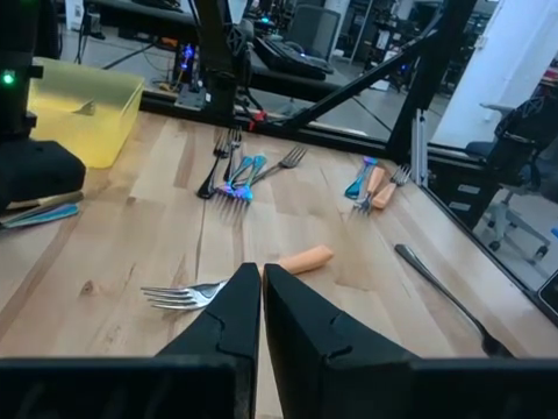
Question: To carry something from the dark fork at <205, 193> over to the thin dark utensil at <494, 348>, which direction in the camera image does the arm travel, left or right?
Answer: right

Question: If the dark fork at <205, 193> were pushed straight toward the thin dark utensil at <494, 348>, which way would it move from the camera's view, right or left?
Answer: right

Question: Trimming the image upward from its lower edge, which of the thin dark utensil at <494, 348> or the dark fork at <205, 193> is the last to be trimmed off?
Answer: the dark fork

